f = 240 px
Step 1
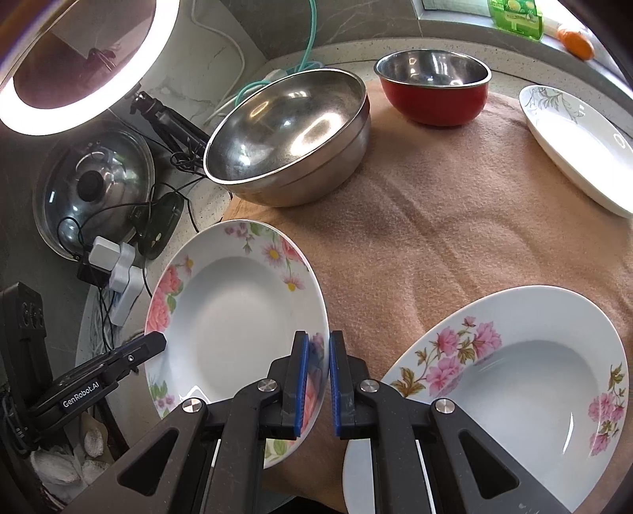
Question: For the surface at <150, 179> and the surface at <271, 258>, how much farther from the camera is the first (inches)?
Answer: about 9.8 inches

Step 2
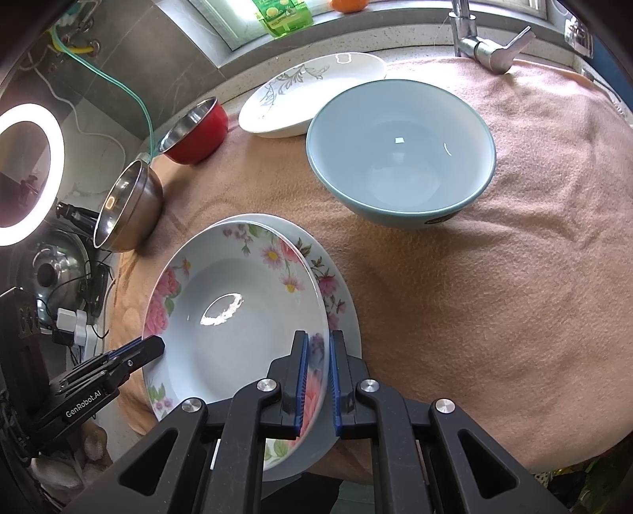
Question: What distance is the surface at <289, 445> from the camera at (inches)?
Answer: about 4.2 inches

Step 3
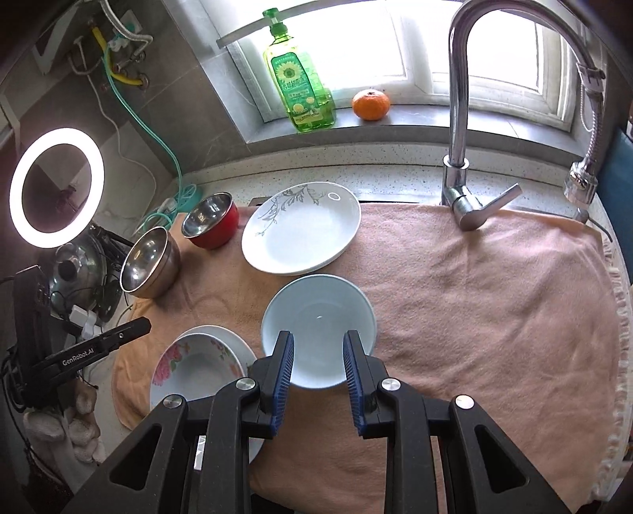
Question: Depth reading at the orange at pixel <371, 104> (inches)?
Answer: about 14.2 inches

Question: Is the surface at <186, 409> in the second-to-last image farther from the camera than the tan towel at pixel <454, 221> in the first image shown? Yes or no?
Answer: no

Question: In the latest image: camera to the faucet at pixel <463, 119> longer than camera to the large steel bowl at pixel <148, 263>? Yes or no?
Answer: no

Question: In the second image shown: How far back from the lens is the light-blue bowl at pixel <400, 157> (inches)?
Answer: about 5.6 inches

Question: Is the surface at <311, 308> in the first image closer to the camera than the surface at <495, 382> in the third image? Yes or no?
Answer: yes

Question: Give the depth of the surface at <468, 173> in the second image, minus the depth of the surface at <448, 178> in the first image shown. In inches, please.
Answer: -2.0 inches

